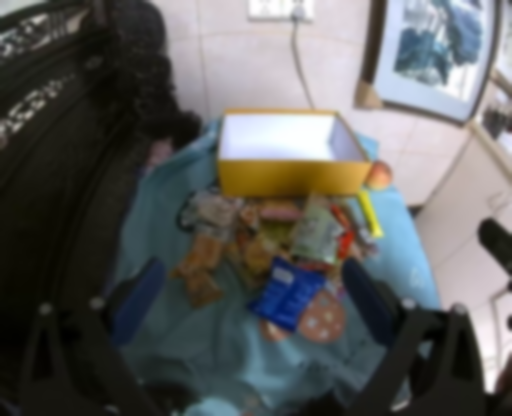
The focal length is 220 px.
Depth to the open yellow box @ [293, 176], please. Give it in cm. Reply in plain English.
It's about 43 centimetres away.
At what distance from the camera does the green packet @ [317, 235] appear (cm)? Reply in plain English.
The green packet @ [317, 235] sits about 35 centimetres away.
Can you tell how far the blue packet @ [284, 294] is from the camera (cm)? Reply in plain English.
That's 30 centimetres.
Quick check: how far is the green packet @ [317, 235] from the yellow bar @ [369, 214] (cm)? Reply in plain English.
Around 18 centimetres.
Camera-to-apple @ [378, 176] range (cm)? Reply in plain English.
The camera is 46 centimetres from the apple @ [378, 176].
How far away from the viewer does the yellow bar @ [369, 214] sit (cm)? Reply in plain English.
Somewhere near 44 centimetres.
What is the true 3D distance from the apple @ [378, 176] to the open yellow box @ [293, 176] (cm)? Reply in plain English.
23 centimetres or so.
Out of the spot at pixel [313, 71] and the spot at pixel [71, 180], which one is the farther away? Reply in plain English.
That's the spot at pixel [313, 71].
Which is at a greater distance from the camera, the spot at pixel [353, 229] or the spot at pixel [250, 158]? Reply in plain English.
The spot at pixel [250, 158], by depth.
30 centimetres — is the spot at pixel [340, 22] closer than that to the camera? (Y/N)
N
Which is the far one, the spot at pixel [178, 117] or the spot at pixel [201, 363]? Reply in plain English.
That's the spot at pixel [178, 117].
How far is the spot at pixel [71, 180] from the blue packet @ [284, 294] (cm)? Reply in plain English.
Straight line: 42 centimetres.
